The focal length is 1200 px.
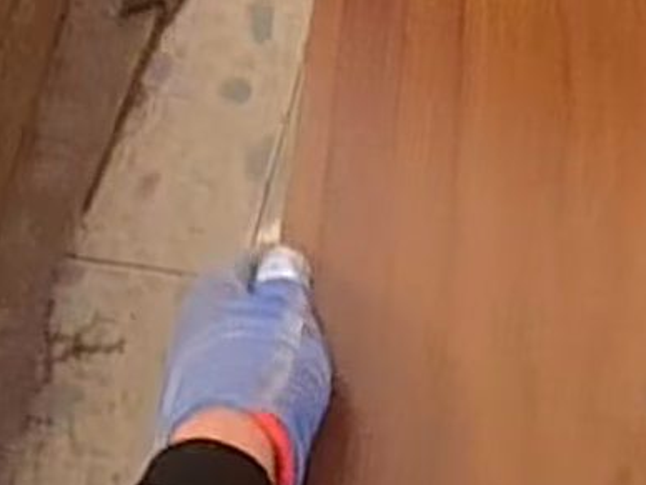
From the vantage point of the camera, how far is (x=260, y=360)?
465 mm

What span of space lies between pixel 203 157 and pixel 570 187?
0.58 m

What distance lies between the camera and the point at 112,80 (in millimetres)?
1059

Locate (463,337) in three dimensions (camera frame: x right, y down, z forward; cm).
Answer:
(6.2, 4.2, 52.5)

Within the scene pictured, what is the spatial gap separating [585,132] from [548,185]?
0.111 feet

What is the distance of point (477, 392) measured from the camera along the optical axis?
51.3 centimetres

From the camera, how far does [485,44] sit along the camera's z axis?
0.59 m

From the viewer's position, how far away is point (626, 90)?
567 millimetres

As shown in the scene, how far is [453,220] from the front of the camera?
0.55 m

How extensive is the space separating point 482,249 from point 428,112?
76mm

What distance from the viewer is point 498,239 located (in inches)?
21.45

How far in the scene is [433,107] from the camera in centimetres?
57.7

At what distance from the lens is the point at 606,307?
1.717 feet

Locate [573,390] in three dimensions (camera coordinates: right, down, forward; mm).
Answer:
(108, 64, 509)

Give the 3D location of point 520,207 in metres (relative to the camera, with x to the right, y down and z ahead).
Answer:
(0.091, -0.016, 0.549)

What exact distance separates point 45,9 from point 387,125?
45.3cm
